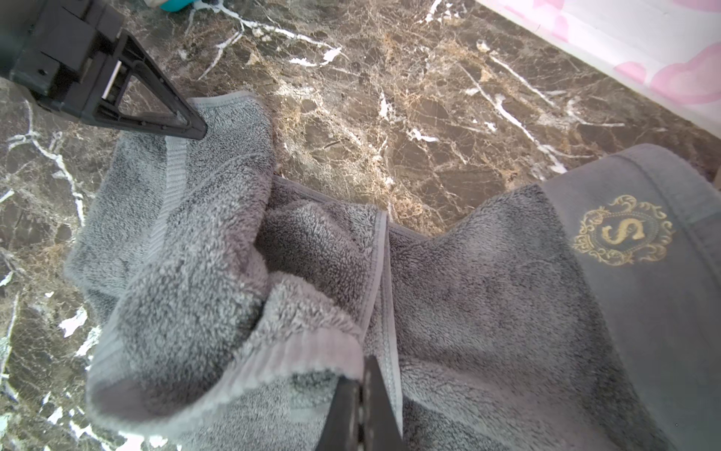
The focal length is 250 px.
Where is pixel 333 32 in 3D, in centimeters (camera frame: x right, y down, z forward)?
(-2.8, -20.3, 28.3)

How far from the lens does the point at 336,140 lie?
253 mm

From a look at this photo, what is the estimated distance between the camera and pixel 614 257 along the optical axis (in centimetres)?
17.7

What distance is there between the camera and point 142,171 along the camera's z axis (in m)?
0.227

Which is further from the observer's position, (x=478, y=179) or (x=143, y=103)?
(x=143, y=103)

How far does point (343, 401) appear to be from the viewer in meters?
0.070

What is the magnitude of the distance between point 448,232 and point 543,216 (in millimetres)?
73

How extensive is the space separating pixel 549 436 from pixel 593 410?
59mm

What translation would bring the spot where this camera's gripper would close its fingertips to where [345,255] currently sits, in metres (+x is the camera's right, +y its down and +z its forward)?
(-0.007, -0.033, 0.063)

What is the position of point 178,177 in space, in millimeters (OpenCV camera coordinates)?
(-155, -39, 217)

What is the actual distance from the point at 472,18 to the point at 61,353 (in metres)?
0.502

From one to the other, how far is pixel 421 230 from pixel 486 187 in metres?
0.074

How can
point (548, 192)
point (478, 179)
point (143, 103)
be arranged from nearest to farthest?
point (548, 192), point (478, 179), point (143, 103)

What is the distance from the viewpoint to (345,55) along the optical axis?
0.906 ft

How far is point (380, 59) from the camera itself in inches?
10.78

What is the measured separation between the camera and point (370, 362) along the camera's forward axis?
87mm

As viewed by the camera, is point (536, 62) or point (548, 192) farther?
point (536, 62)

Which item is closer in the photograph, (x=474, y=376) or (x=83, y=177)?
(x=474, y=376)

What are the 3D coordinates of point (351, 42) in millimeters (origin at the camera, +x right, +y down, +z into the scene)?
(-8, -191, 280)

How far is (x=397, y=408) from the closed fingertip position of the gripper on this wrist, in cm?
9.1

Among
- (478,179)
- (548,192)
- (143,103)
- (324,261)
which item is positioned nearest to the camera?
(324,261)

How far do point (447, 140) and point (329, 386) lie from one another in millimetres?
228

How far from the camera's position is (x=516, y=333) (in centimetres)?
19.1

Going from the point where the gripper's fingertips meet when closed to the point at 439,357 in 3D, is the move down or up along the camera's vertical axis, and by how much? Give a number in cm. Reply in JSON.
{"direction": "down", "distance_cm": 4.4}

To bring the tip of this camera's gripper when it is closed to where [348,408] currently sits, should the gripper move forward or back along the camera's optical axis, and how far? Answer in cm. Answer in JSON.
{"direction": "back", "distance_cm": 2.6}

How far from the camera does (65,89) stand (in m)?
0.162

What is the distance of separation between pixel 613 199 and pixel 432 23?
0.242m
